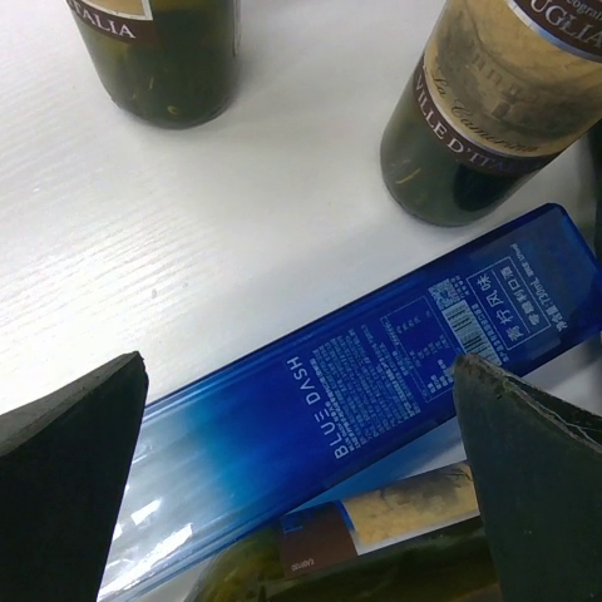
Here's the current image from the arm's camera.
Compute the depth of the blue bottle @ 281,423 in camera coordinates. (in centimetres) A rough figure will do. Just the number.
20

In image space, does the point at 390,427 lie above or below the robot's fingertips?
below

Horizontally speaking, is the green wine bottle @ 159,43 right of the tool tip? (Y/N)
N

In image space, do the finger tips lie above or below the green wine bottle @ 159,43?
below

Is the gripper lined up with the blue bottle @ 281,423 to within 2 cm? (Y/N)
N

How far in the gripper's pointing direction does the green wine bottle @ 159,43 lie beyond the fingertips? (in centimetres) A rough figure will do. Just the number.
14

